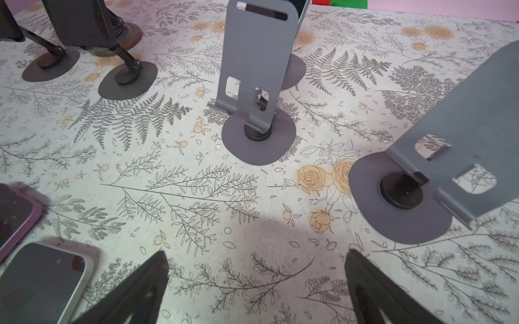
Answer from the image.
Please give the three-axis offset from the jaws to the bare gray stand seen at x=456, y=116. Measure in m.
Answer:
I'd say 0.122m to the right, 0.059m up and 0.045m forward.
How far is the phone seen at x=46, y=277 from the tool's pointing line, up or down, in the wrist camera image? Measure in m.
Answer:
The phone seen at x=46, y=277 is 0.060m down.
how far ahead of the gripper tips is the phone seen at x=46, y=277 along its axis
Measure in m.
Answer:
0.030m in the pointing direction.
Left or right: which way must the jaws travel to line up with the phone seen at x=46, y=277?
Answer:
left
